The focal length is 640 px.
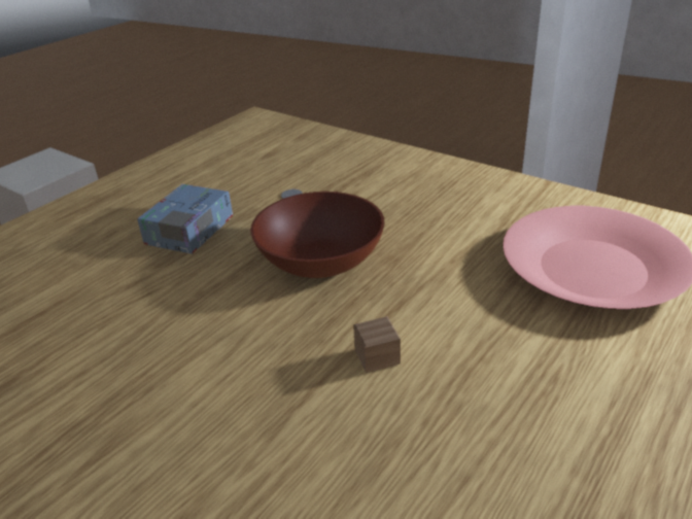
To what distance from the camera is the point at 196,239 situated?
0.684 metres

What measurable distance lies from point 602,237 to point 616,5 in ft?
4.486

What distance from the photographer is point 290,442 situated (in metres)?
0.470

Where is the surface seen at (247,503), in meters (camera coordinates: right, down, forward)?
(-0.065, 0.162, 0.430)

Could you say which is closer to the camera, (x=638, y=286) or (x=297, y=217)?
(x=638, y=286)

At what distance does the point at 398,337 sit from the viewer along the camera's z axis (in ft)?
1.682

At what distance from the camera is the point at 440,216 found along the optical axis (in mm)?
721

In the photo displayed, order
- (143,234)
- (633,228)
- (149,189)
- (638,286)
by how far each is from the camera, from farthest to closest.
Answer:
(149,189)
(143,234)
(633,228)
(638,286)

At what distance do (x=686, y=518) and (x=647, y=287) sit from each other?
0.238 metres

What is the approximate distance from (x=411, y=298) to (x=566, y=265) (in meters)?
0.159

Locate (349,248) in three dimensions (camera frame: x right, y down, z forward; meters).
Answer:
(0.004, -0.011, 0.669)

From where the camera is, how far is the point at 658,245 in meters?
0.626

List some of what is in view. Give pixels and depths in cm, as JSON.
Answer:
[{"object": "block", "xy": [377, 344], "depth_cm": 50.9}, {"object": "plate", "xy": [599, 256], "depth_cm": 63.4}, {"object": "bowl", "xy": [318, 233], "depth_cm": 69.1}, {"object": "box", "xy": [185, 218], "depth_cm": 68.0}]

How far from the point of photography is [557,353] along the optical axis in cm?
53.0

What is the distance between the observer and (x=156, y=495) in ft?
1.439

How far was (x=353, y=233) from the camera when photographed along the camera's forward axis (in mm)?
679

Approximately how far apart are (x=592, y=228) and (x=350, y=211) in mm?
254

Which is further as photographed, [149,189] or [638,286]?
[149,189]
